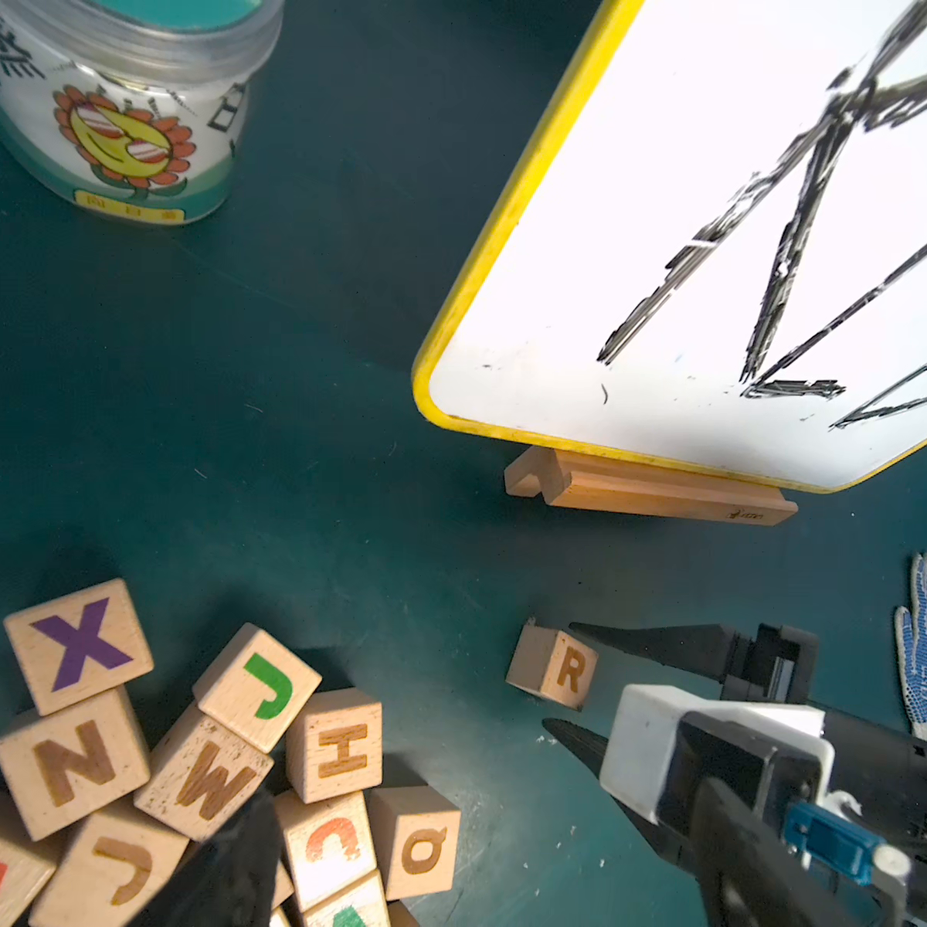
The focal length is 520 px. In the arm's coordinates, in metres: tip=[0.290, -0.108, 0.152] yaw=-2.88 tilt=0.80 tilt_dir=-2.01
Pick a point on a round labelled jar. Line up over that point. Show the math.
Round labelled jar: at (113, 88)
Going straight down, the gripper lands at: (312, 684)
Offset right in the picture ~ -0.066 m
Offset up in the picture ~ 0.154 m
Picture right, in the arm's axes = (cos(yaw), sin(yaw)) = (cos(-2.88), sin(-2.88)) = (-0.966, -0.259)
Picture up, in the arm's axes = (-sin(yaw), cos(yaw)) = (0.259, -0.966)
Move = offset right * picture right + offset up * picture up = -0.066 * (-0.966, -0.259) + 0.154 * (0.259, -0.966) = (0.104, -0.132) m
Target = tip + move = (0.290, -0.108) + (0.104, -0.132) = (0.394, -0.240) m
Distance to move = sqrt(0.104**2 + (-0.132)**2) = 0.168 m
Lined up before moving (within 0.02 m)? 0.168 >= 0.02, so no
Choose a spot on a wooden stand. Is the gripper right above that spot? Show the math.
Wooden stand: at (581, 480)
Going straight down, the gripper lands at: (312, 684)
Offset right in the picture ~ 0.103 m
Offset up in the picture ~ 0.072 m
Picture right, in the arm's axes = (cos(yaw), sin(yaw)) = (cos(-2.88), sin(-2.88)) = (-0.966, -0.259)
Picture up, in the arm's axes = (-sin(yaw), cos(yaw)) = (0.259, -0.966)
Move = offset right * picture right + offset up * picture up = 0.103 * (-0.966, -0.259) + 0.072 * (0.259, -0.966) = (-0.081, -0.096) m
Target = tip + move = (0.290, -0.108) + (-0.081, -0.096) = (0.209, -0.204) m
Distance to move = sqrt((-0.081)**2 + (-0.096)**2) = 0.126 m
Lined up (within 0.02 m)? 0.126 >= 0.02, so no
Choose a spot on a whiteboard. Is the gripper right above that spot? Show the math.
Whiteboard: at (833, 210)
Going straight down, the gripper lands at: (312, 684)
Offset right in the picture ~ 0.117 m
Offset up in the picture ~ 0.139 m
Picture right, in the arm's axes = (cos(yaw), sin(yaw)) = (cos(-2.88), sin(-2.88)) = (-0.966, -0.259)
Picture up, in the arm's axes = (-sin(yaw), cos(yaw)) = (0.259, -0.966)
Move = offset right * picture right + offset up * picture up = 0.117 * (-0.966, -0.259) + 0.139 * (0.259, -0.966) = (-0.077, -0.165) m
Target = tip + move = (0.290, -0.108) + (-0.077, -0.165) = (0.213, -0.273) m
Distance to move = sqrt((-0.077)**2 + (-0.165)**2) = 0.182 m
Lined up (within 0.02 m)? 0.182 >= 0.02, so no
